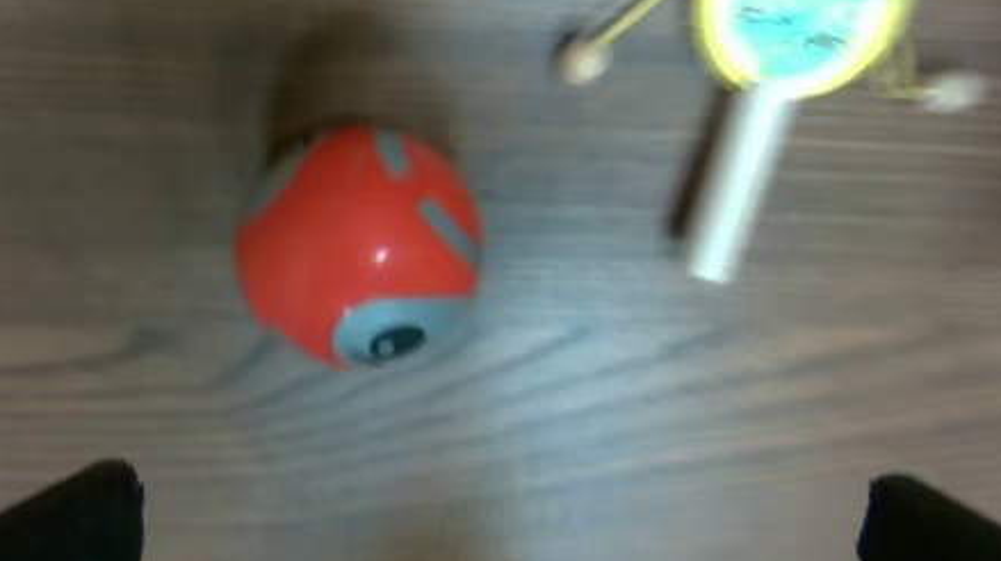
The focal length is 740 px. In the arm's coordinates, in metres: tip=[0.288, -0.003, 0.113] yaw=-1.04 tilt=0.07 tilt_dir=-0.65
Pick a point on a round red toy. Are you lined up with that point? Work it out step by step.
Round red toy: at (359, 242)
Spot straight below the gripper: (480, 233)
Gap right in the image: about -0.026 m
Gap up in the image: about 0.006 m
Image right, in the arm's axes = (cos(yaw), sin(yaw)) = (cos(-1.04), sin(-1.04)) = (0.506, -0.862)
Image up, in the arm's axes = (-sin(yaw), cos(yaw)) = (0.862, 0.506)
Move = gap right * image right + gap up * image up = -0.026 * (0.506, -0.862) + 0.006 * (0.862, 0.506) = (-0.008, 0.025) m
Goal = tip + move = (0.288, -0.003) + (-0.008, 0.025) = (0.280, 0.022) m
Distance to move = sqrt((-0.008)^2 + 0.025^2) = 0.026 m
Lined up (within 0.02 m)? 0.026 >= 0.02, so no
